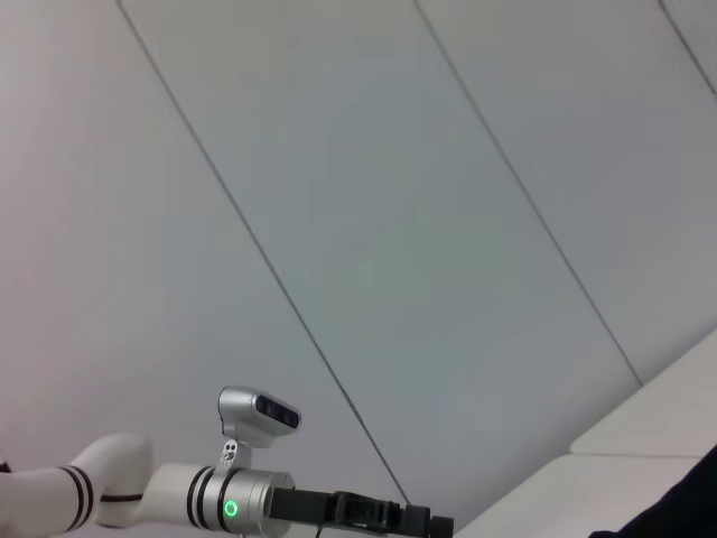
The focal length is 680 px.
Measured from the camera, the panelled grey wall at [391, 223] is 0.936 m away.
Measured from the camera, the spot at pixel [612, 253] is 1.006 m away.
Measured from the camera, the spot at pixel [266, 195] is 0.902 m away.
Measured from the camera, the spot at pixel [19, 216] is 0.832 m away.
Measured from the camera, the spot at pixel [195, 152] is 0.887 m away.
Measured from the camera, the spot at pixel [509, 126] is 0.987 m away.
